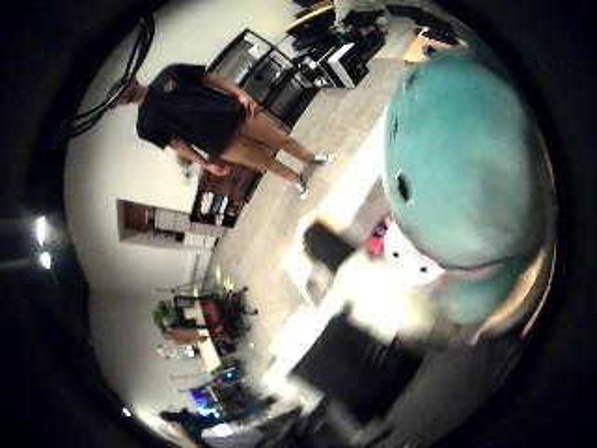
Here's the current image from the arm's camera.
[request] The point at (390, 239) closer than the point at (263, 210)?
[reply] Yes
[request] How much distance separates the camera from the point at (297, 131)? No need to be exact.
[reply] Roughly 6 ft from the viewpoint.
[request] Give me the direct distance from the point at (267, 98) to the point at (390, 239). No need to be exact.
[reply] Somewhere around 8 ft.
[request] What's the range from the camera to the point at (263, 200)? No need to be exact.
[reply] It's about 7 ft away.
